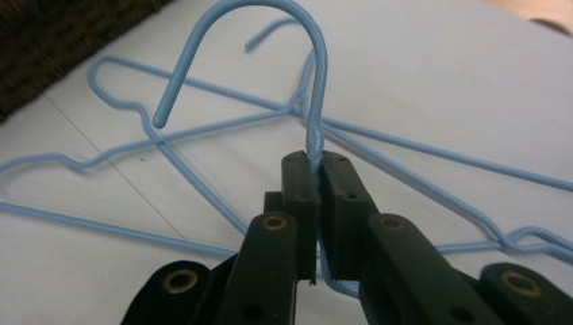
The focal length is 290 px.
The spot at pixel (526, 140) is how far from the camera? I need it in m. The camera is 0.195 m from the spot at pixel (526, 140).
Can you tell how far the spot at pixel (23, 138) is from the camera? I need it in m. Maybe 0.219 m.
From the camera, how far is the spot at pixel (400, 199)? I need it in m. Depth: 0.185 m.
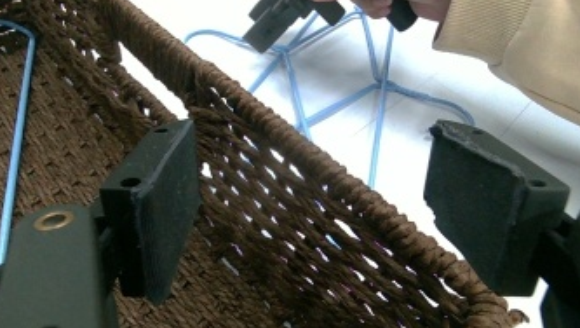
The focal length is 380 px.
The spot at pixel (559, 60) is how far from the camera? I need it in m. The camera is 0.267 m from the spot at pixel (559, 60).
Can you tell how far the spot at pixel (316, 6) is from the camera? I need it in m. Maybe 0.314 m.
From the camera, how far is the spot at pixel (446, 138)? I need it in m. Depth: 0.102 m.
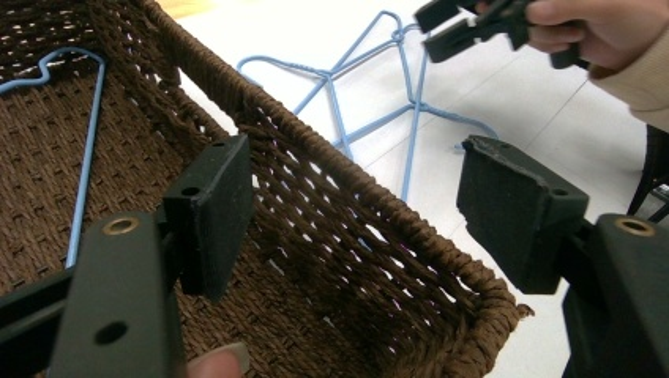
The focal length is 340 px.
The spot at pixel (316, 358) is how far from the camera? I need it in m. The camera is 0.198 m from the spot at pixel (316, 358).
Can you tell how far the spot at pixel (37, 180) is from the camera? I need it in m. Maybe 0.238 m.
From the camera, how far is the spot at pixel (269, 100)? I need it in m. Depth: 0.164 m.
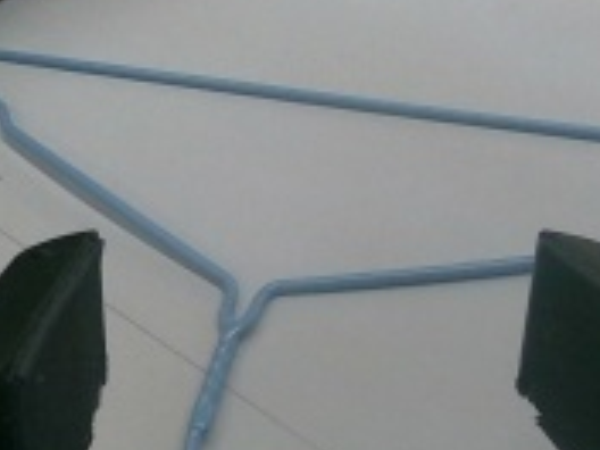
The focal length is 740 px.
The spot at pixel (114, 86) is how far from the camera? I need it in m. The camera is 0.308 m from the spot at pixel (114, 86).
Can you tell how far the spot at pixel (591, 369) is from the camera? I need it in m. Maybe 0.088 m.
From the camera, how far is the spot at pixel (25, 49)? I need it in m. Depth: 0.332 m.
